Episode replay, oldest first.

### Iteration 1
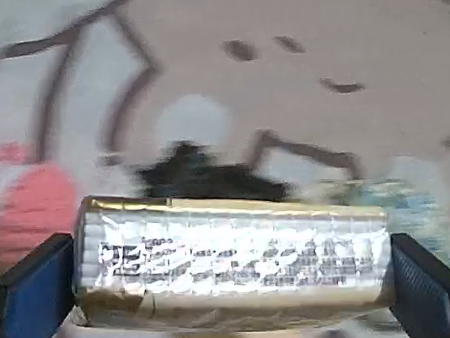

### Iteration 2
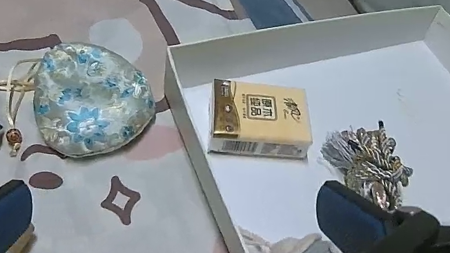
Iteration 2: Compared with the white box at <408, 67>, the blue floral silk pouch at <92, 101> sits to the left in the photo.
